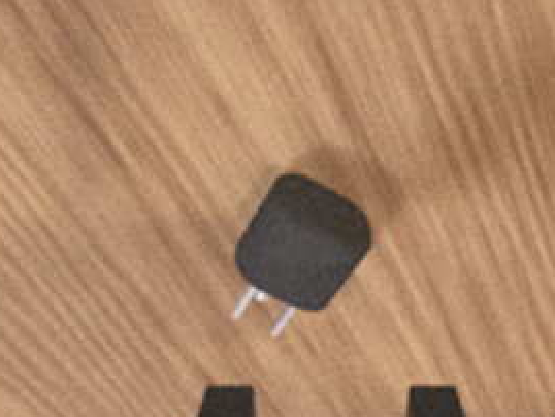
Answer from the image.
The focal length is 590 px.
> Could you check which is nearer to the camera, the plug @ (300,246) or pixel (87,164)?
The plug @ (300,246).
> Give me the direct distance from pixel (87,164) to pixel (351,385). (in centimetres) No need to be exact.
12cm.
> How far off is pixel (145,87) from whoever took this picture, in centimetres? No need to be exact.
16cm.
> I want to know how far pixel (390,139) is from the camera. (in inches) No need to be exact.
6in.
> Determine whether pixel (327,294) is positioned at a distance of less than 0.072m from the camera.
No.
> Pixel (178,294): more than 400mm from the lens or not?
No.
